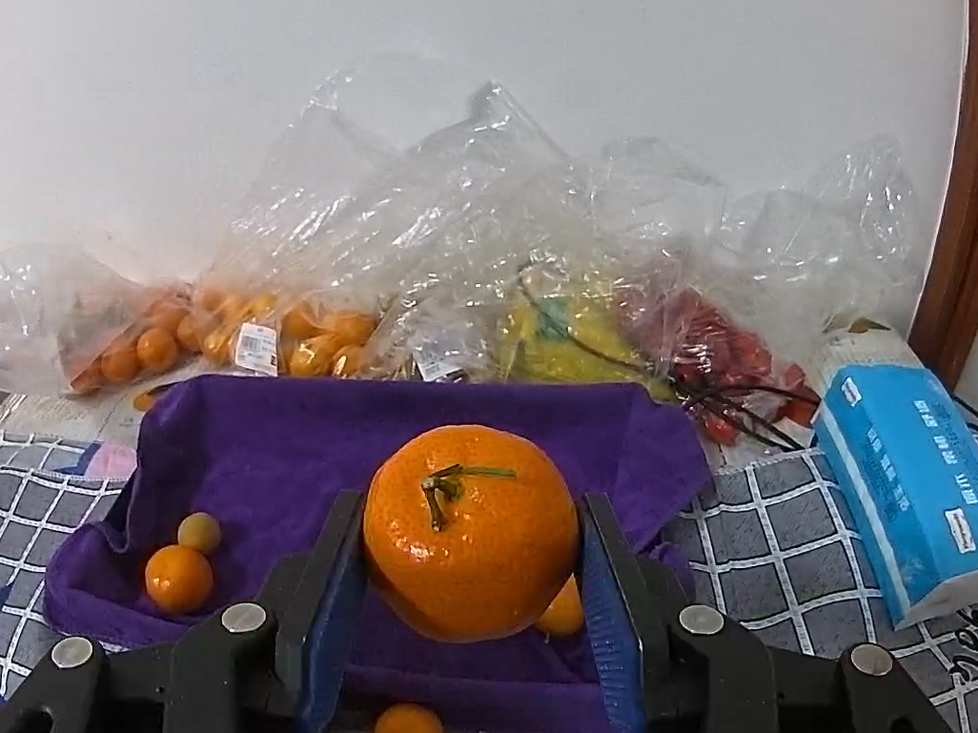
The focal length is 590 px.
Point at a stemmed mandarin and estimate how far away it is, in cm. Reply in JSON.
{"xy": [472, 535], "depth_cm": 9.6}
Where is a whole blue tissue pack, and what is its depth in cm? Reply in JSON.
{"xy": [920, 511], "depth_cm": 22.8}
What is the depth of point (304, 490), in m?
0.361
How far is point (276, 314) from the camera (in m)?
0.462
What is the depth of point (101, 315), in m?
0.415
